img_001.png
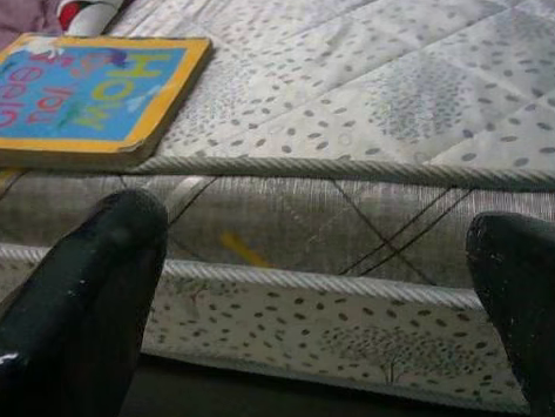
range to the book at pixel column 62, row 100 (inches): 14
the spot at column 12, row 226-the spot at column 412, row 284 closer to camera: spot at column 412, row 284
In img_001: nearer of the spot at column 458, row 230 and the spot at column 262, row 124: spot at column 458, row 230
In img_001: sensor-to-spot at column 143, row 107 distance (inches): 13
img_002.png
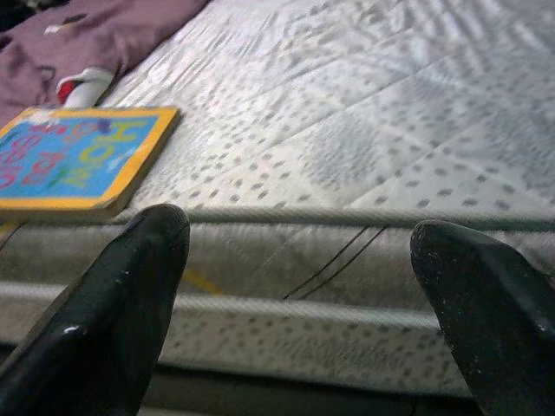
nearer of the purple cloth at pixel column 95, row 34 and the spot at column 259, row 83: spot at column 259, row 83
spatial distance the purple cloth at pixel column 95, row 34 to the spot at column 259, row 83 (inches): 11
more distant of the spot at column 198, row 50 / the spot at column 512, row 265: spot at column 198, row 50
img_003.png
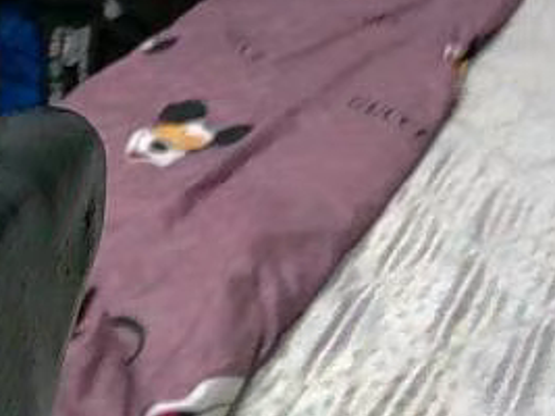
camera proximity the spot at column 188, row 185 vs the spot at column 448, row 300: spot at column 448, row 300
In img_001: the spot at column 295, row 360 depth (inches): 14
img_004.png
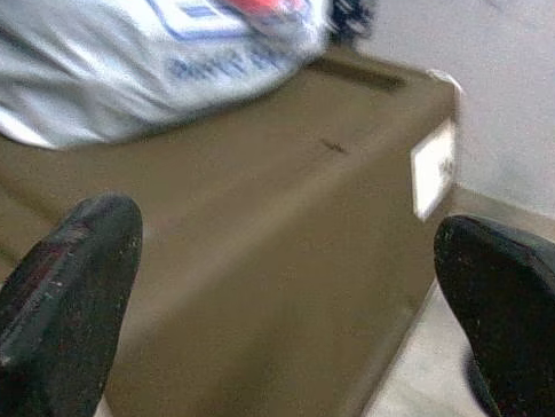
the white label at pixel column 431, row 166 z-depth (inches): 13
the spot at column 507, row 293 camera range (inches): 3
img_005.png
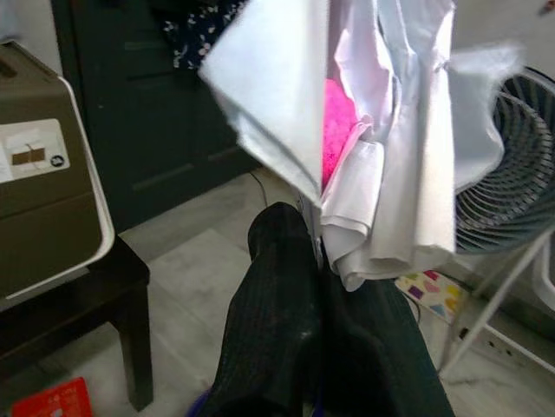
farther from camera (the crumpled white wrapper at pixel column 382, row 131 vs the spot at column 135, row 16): spot at column 135, row 16
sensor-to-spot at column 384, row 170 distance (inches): 3
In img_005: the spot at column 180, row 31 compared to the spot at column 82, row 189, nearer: spot at column 82, row 189
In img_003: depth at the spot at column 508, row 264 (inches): 26
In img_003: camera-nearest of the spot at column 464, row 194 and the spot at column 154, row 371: spot at column 154, row 371
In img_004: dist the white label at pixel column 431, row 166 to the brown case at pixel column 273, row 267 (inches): 7
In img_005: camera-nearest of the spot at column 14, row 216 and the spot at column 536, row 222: spot at column 14, row 216
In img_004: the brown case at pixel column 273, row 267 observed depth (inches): 8
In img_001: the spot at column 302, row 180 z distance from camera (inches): 11
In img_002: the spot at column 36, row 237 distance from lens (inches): 11
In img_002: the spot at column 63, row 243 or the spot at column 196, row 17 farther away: spot at column 196, row 17
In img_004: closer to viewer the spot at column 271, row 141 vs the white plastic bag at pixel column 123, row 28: white plastic bag at pixel column 123, row 28
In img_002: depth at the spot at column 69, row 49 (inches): 21
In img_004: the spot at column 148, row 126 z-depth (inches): 11
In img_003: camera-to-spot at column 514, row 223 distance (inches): 28
